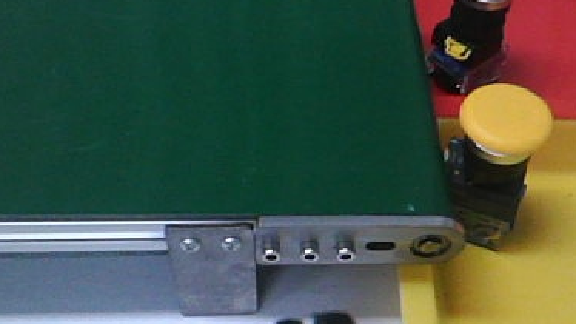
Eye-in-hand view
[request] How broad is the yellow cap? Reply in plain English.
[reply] It measures about 1.4 inches.
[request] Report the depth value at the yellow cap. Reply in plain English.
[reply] It's roughly 12.2 inches from the lens.
